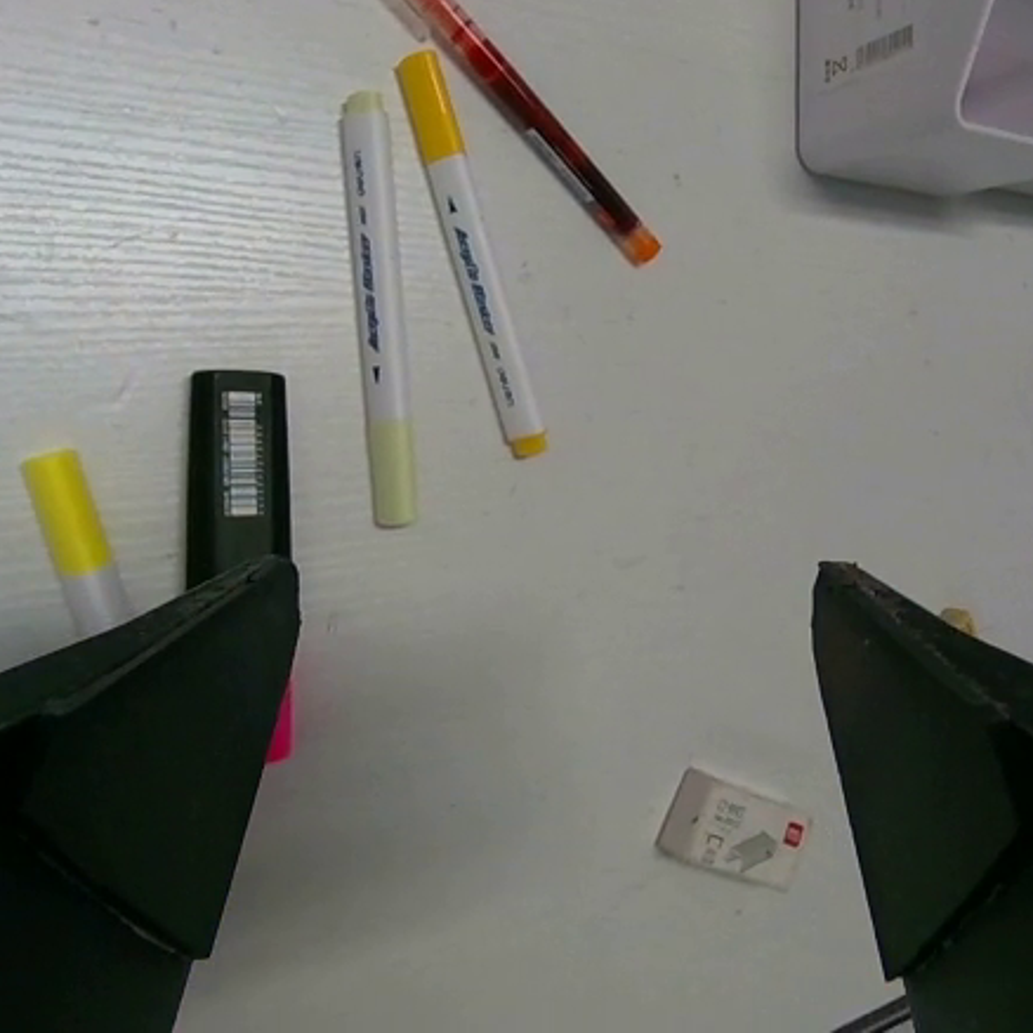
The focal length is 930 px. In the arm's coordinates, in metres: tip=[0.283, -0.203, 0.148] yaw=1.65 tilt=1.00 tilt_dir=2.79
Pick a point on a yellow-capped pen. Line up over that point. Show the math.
Yellow-capped pen: pixel (74, 536)
Spot straight below the gripper: (309, 531)
Offset right in the image: about -0.059 m
Offset up in the image: about 0.001 m
Image right, in the arm's axes = (cos(yaw), sin(yaw)) = (cos(1.65), sin(1.65)) = (-0.079, 0.997)
Image up, in the arm's axes = (-sin(yaw), cos(yaw)) = (-0.997, -0.079)
Move = offset right * image right + offset up * image up = -0.059 * (-0.079, 0.997) + 0.001 * (-0.997, -0.079) = (0.004, -0.059) m
Goal = tip + move = (0.283, -0.203) + (0.004, -0.059) = (0.287, -0.262) m
Distance to move = sqrt(0.004^2 + (-0.059)^2) = 0.059 m
Lined up to begin with (within 0.02 m)? 0.059 >= 0.02, so no
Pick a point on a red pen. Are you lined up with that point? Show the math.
Red pen: pixel (416, 5)
Spot straight below the gripper: (309, 531)
Offset right in the image: about 0.029 m
Offset up in the image: about 0.153 m
Image right, in the arm's axes = (cos(yaw), sin(yaw)) = (cos(1.65), sin(1.65)) = (-0.079, 0.997)
Image up, in the arm's axes = (-sin(yaw), cos(yaw)) = (-0.997, -0.079)
Move = offset right * image right + offset up * image up = 0.029 * (-0.079, 0.997) + 0.153 * (-0.997, -0.079) = (-0.155, 0.017) m
Goal = tip + move = (0.283, -0.203) + (-0.155, 0.017) = (0.128, -0.186) m
Distance to move = sqrt((-0.155)^2 + 0.017^2) = 0.156 m
Lined up (within 0.02 m)? 0.156 >= 0.02, so no
